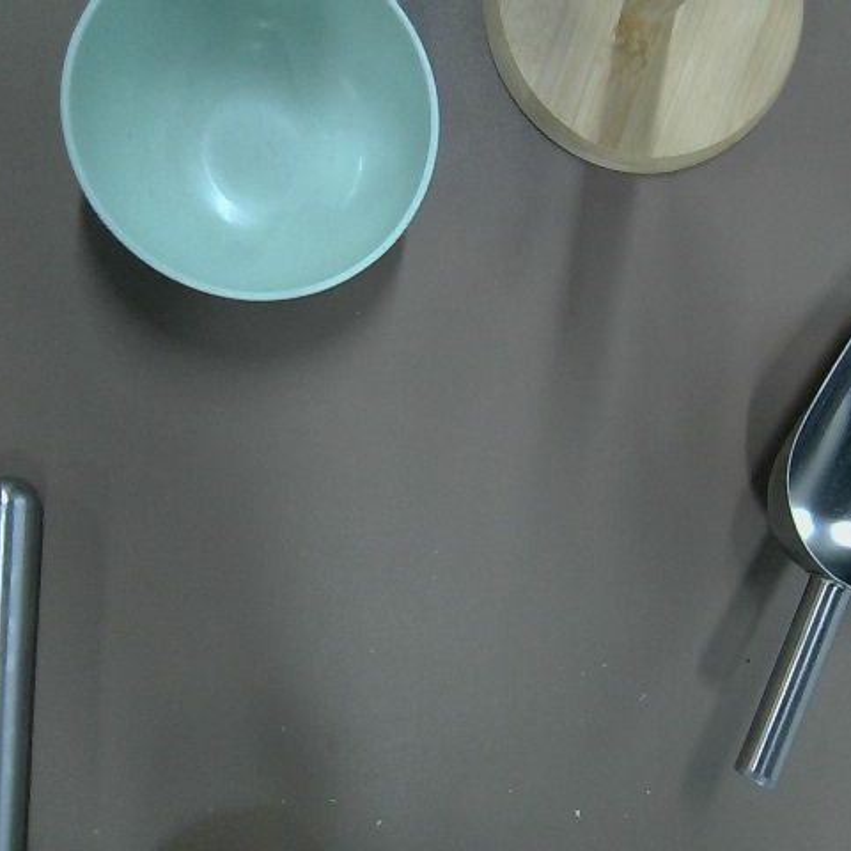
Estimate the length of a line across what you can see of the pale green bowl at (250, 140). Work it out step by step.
Physical size ≈ 13.1 cm
Edges: (68, 149), (435, 149)
Size in pixels = 435 - 68 = 367 px
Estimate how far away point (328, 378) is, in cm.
36.7
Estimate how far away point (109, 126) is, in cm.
30.8
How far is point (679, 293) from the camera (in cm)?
38.9
